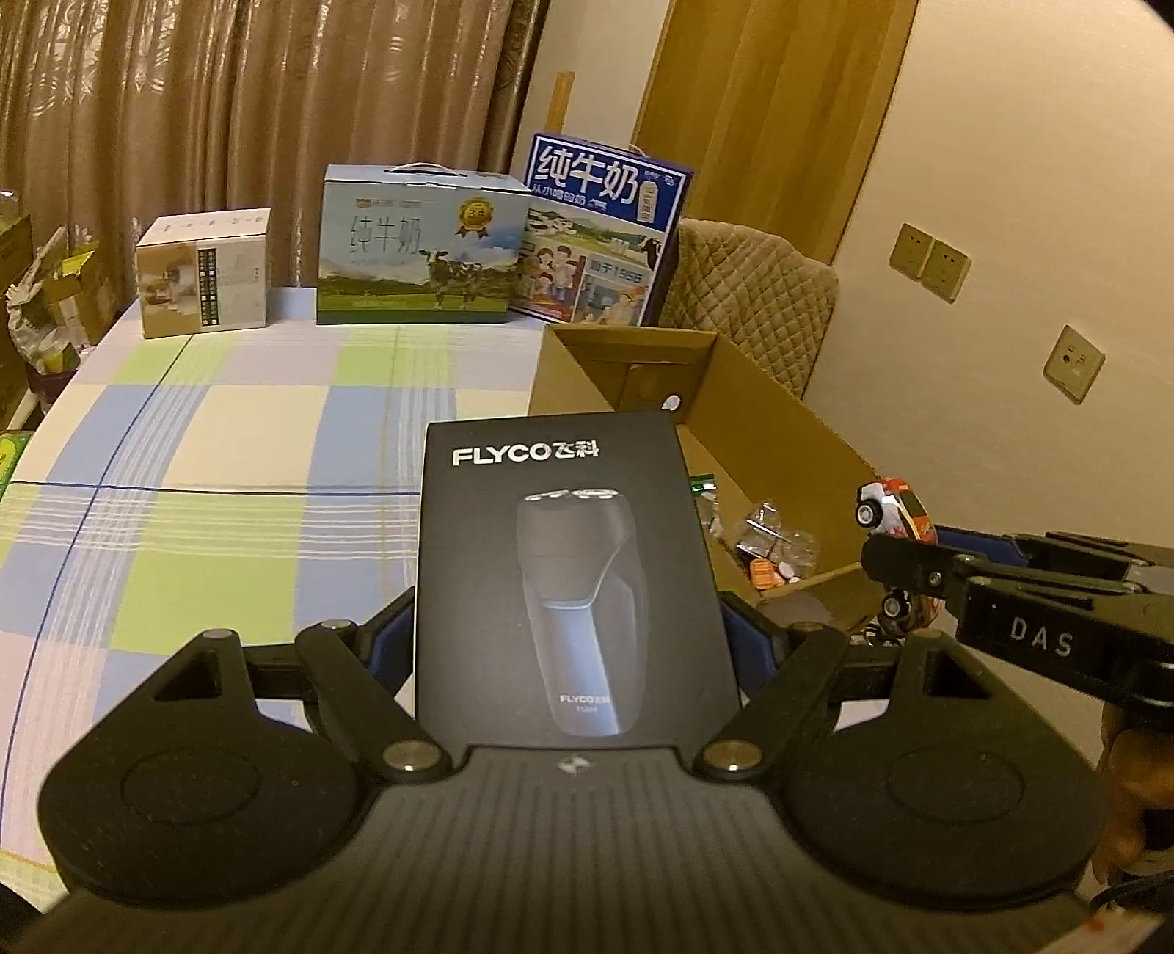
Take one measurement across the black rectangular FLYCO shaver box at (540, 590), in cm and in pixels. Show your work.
Actual span ≈ 7.4 cm
Endpoints: (417, 594), (713, 585)
Span in the image = √((713 − 417)² + (594 − 585)²) = 296 px
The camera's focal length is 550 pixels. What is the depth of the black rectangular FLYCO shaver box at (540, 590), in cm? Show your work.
Distance = focal length × actual span ÷ span in the image = 550 × 7.4 ÷ 296 = 13.8 cm
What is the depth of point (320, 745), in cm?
5.8
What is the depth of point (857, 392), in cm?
97.2
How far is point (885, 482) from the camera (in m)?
0.201
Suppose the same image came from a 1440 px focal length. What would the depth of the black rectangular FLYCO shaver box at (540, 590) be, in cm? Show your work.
Distance = focal length × actual span ÷ span in the image = 1440 × 7.4 ÷ 296 = 36.0 cm
